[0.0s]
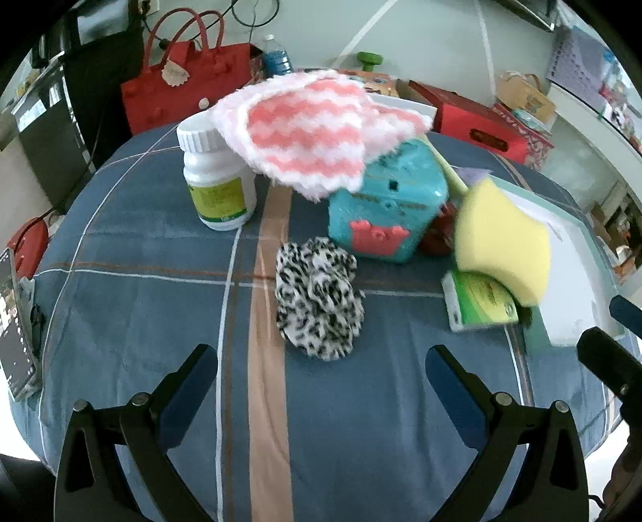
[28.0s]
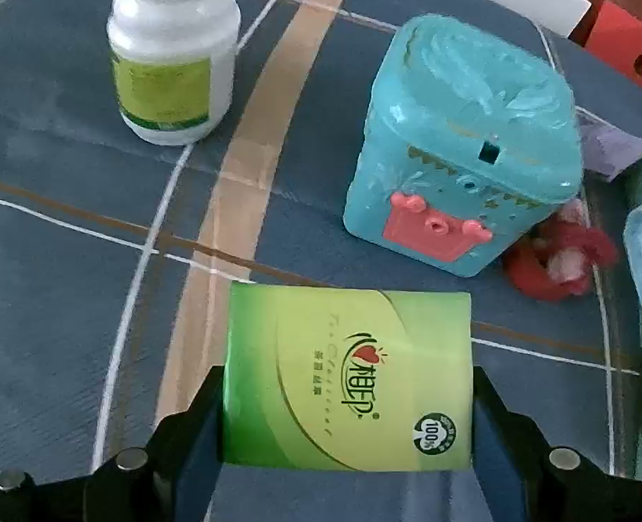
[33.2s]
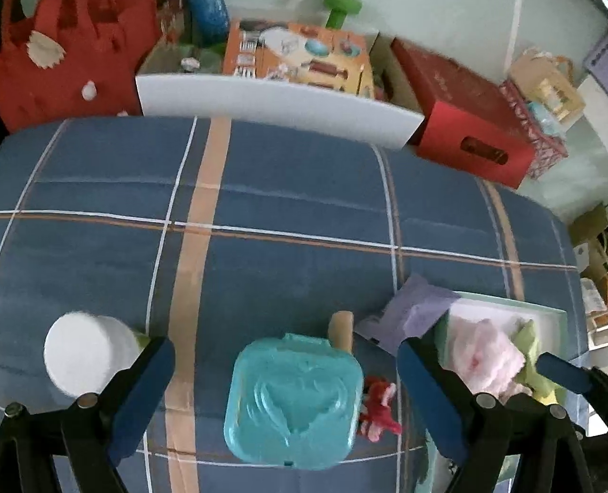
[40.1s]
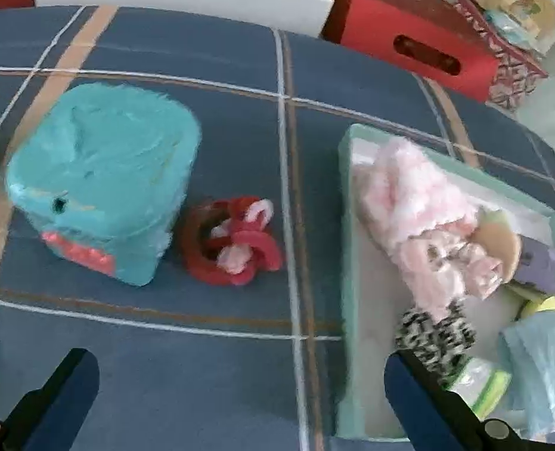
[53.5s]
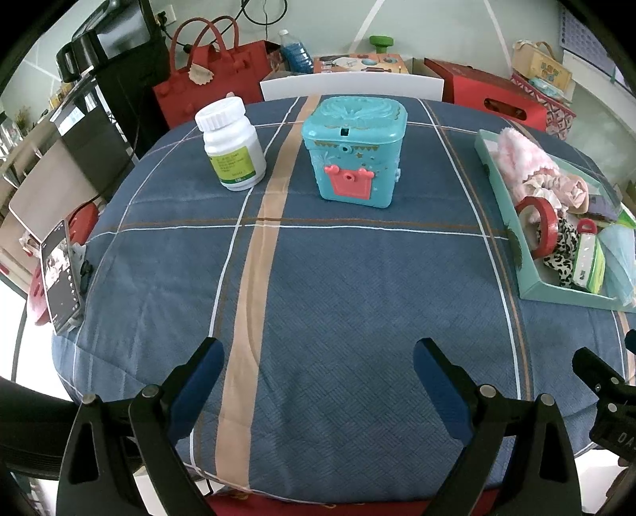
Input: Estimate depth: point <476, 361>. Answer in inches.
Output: 5.4
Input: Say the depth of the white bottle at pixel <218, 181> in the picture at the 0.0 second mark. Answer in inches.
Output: 6.9
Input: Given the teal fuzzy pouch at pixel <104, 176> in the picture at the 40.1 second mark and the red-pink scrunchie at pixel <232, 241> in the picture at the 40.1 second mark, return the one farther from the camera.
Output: red-pink scrunchie
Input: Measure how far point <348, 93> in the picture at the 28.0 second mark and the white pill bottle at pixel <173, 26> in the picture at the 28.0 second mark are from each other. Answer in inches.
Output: 4.8
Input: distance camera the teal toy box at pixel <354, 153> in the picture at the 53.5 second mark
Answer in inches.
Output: 6.7
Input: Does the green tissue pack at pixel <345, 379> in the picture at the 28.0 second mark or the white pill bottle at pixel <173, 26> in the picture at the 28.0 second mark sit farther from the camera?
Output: white pill bottle
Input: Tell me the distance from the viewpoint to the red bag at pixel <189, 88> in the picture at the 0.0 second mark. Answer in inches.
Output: 14.0
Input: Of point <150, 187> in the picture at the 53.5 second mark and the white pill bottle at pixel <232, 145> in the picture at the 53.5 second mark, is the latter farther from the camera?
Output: No
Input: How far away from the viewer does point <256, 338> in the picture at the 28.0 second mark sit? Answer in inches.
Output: 4.0
